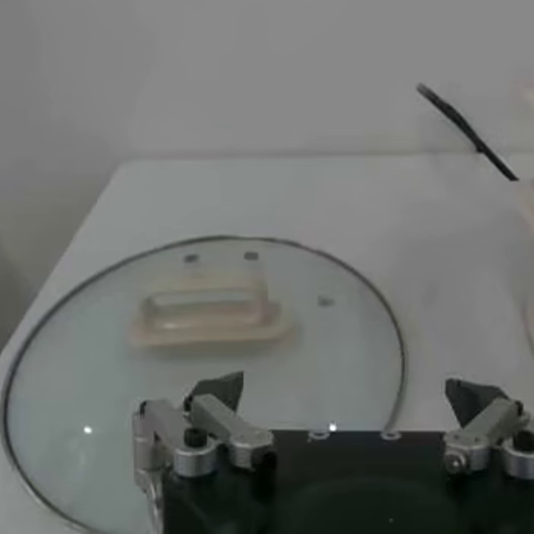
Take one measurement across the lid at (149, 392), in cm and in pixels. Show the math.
Real size ≈ 27.9 cm
Opposite edges: (10, 456), (375, 289)
Apparent size = √((375 − 10)² + (456 − 289)²) = 401 px
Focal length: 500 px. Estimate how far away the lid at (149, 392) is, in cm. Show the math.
Distance = focal length × real size / apparent size = 500 × 27.9 / 401 = 34.8 cm
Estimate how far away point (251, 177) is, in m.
0.574
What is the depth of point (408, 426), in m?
0.325
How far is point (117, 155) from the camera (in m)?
0.608
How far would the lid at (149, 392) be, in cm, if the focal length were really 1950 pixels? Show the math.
Distance = focal length × real size / apparent size = 1950 × 27.9 / 401 = 135.7 cm
